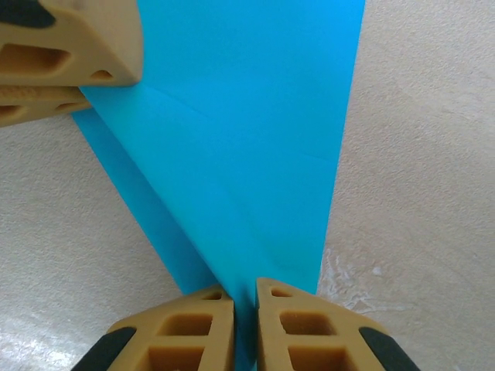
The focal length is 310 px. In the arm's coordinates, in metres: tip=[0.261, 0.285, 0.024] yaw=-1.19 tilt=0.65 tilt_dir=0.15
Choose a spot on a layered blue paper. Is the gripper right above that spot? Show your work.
Layered blue paper: pixel (229, 127)
Where the gripper would land: (247, 293)
Offset right in the image ≈ -0.006 m
Offset up in the image ≈ 0.054 m
Image right, in the arm's axes = (cos(yaw), sin(yaw)) = (cos(-1.19), sin(-1.19)) = (0.372, -0.928)
Image up, in the arm's axes = (-sin(yaw), cos(yaw)) = (0.928, 0.372)
Move = offset right × image right + offset up × image up = -0.006 × (0.372, -0.928) + 0.054 × (0.928, 0.372) = (0.048, 0.026) m
Goal = tip + move = (0.261, 0.285) + (0.048, 0.026) = (0.309, 0.311) m
Distance to move = √(0.048² + 0.026²) = 0.055 m
Lined up (within 0.02 m)? 0.055 ≥ 0.02, so no
